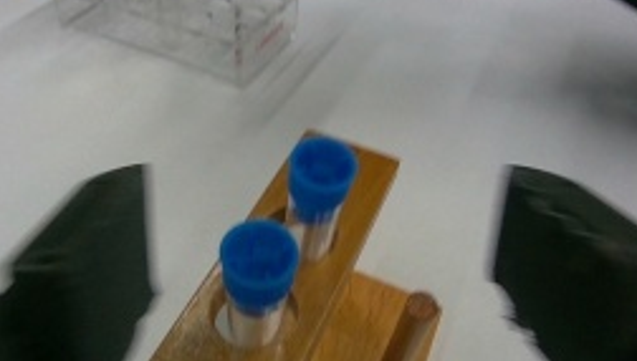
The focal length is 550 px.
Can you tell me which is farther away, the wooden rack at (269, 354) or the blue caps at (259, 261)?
the wooden rack
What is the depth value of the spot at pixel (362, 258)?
10.5 inches
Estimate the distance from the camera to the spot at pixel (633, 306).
2.7 inches
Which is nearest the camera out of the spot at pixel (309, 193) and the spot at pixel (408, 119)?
the spot at pixel (309, 193)
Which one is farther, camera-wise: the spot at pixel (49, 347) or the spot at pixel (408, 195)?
the spot at pixel (408, 195)
